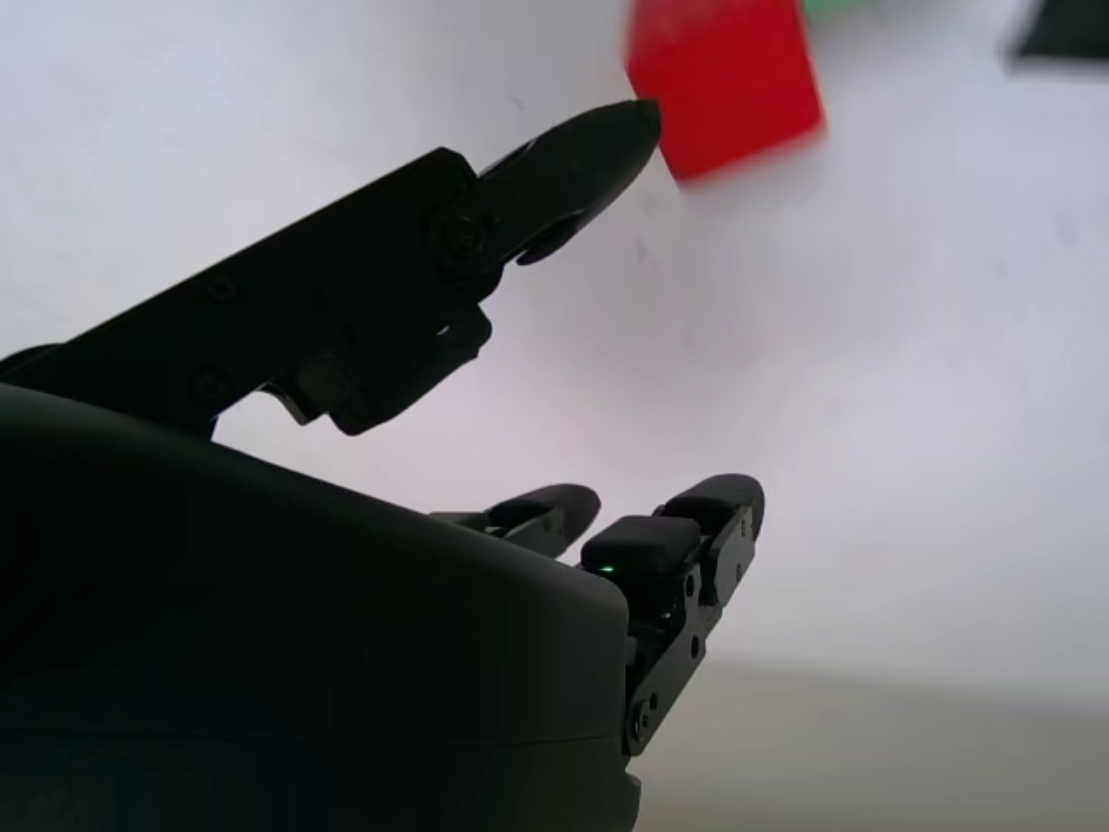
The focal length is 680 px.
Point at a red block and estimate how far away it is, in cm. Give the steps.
Location: (725, 65)
Opposite edges: (638, 94), (809, 59)
Apparent size = sqrt((809 - 638)**2 + (94 - 59)**2) = 175 px
Physical size ~ 4.7 cm
Depth = focal length * physical size / apparent size = 680 * 4.7 / 175 = 18.3 cm
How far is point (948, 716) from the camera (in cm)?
77.1
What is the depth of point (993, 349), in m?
0.33
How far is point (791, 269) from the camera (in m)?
0.30
